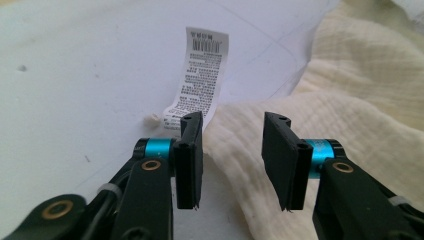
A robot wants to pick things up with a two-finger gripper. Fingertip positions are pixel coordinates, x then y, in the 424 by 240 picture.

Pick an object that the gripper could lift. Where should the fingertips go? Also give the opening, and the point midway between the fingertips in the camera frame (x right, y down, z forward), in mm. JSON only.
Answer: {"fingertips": [[169, 68], [236, 85]], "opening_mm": 52, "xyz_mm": [-7, -32, 159]}

